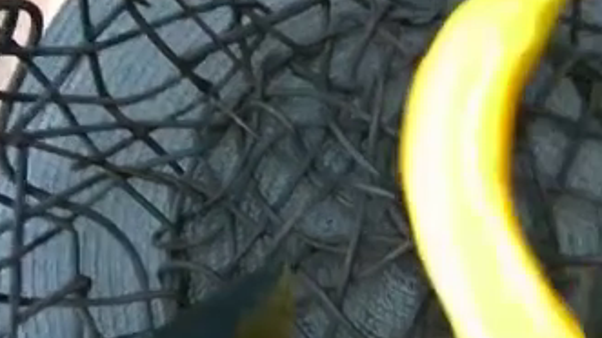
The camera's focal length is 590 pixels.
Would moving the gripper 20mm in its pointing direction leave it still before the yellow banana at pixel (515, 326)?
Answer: Yes
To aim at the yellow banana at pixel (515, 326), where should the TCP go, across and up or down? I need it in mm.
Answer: 27 right; 39 down
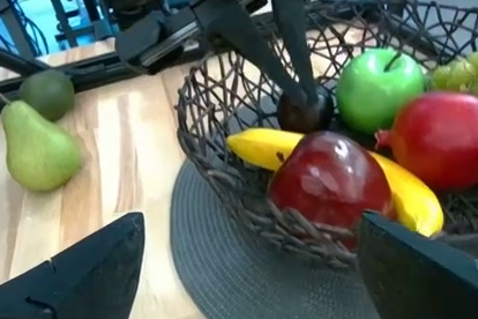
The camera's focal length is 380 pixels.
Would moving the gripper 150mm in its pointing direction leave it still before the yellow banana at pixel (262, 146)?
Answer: Yes
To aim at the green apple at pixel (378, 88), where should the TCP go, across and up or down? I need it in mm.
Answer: 127 right; 5 up
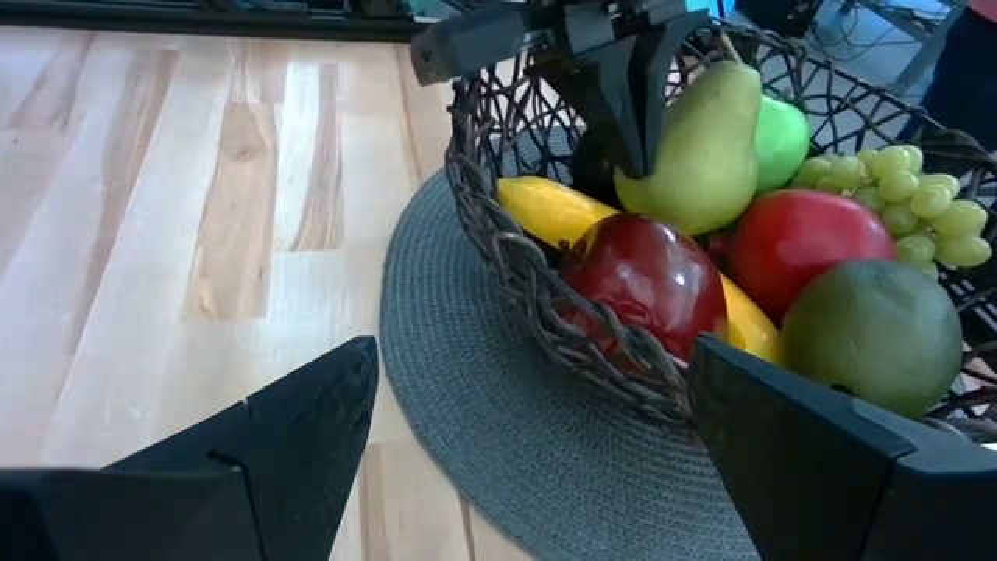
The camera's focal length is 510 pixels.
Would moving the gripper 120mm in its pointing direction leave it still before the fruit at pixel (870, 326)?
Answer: No
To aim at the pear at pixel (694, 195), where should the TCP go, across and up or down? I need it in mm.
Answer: 90 right; 4 up
